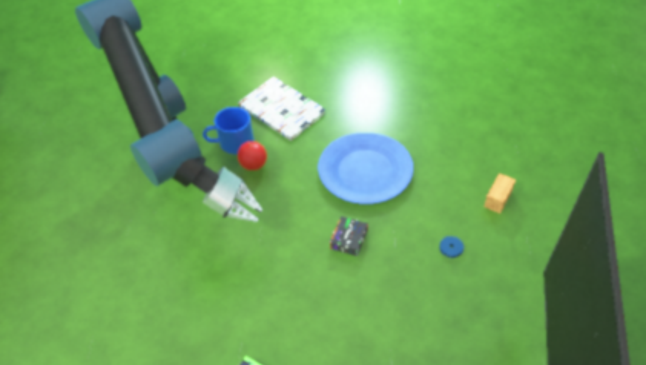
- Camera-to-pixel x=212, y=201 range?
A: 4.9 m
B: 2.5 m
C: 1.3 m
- C
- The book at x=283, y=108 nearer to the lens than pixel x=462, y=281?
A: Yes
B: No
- B
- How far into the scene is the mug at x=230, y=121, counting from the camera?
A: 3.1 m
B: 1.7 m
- B
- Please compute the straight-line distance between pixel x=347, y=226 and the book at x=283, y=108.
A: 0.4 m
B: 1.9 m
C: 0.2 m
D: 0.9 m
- A
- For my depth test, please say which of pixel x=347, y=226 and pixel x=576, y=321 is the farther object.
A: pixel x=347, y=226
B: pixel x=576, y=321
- A
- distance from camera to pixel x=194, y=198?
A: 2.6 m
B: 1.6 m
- B
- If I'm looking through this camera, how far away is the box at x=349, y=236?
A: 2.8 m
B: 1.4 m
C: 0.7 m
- B
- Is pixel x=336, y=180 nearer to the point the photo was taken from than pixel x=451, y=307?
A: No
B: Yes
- A
